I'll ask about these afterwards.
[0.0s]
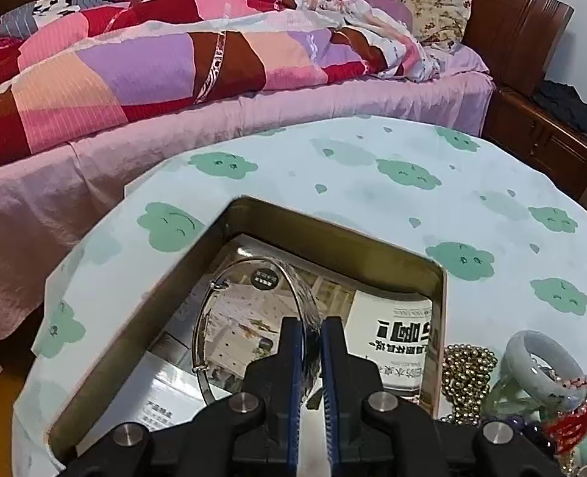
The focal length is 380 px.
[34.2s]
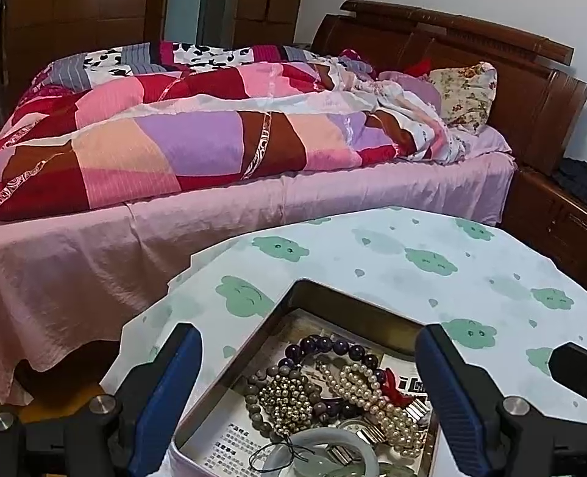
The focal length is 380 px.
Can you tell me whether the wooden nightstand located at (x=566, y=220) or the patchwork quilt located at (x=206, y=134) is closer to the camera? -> the patchwork quilt
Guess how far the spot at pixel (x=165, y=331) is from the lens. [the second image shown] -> About 0.311 m from the camera.
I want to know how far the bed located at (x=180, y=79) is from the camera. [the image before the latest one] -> Around 0.724 m.
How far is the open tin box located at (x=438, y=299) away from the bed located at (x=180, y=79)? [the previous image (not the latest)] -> About 0.710 m.
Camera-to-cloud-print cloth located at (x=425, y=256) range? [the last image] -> Maybe 0.465 m.
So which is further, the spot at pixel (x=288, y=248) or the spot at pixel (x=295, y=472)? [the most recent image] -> The spot at pixel (x=288, y=248) is more distant.
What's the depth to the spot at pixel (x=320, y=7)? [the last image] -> The spot at pixel (x=320, y=7) sits about 2.911 m away.
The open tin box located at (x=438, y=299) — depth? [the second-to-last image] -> Depth: 0.222 m.
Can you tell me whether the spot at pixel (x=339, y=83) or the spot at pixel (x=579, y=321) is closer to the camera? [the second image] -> Pretty sure it's the spot at pixel (x=579, y=321).
